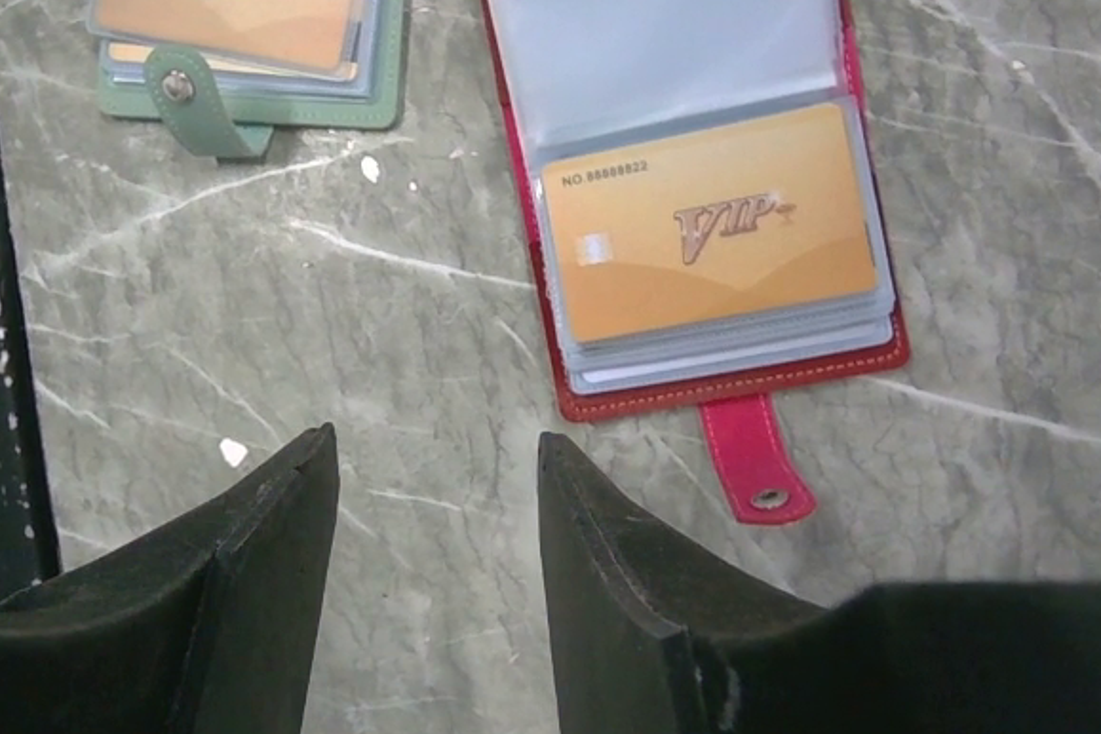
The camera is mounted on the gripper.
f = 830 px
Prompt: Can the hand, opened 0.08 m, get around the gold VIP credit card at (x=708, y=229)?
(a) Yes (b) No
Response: (a)

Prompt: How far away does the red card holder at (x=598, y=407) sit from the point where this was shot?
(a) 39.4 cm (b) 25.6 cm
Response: (b)

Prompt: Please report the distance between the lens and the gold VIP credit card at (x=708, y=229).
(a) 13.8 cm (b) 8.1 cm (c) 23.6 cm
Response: (c)

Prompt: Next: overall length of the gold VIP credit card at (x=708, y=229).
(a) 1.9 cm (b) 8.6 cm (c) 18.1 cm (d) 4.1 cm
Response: (b)

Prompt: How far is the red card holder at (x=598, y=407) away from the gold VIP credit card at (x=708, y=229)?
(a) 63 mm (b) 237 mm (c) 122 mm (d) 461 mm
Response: (a)

